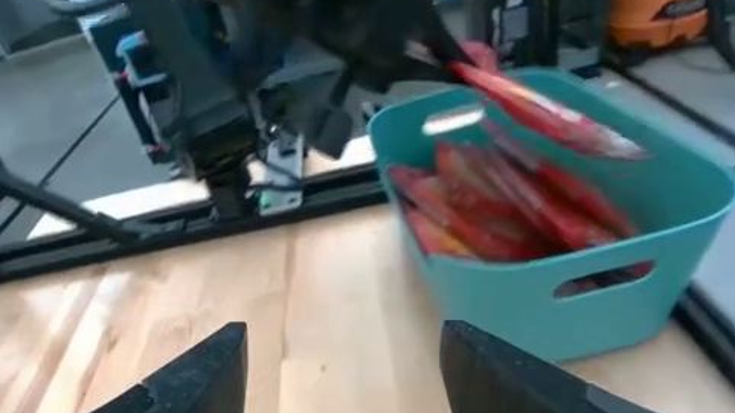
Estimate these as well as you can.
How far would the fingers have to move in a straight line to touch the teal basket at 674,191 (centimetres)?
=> Close to 33.6 cm.
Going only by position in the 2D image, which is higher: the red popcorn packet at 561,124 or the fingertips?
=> The red popcorn packet at 561,124 is higher in the 2D image.
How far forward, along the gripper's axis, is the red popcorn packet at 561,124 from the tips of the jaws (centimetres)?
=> Looks like 23.6 cm.
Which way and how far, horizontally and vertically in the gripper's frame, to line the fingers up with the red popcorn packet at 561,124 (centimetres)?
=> It's 16.4 cm to the right and 2.4 cm up.
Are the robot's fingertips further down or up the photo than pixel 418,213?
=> In the photo, the robot's fingertips appear further down.
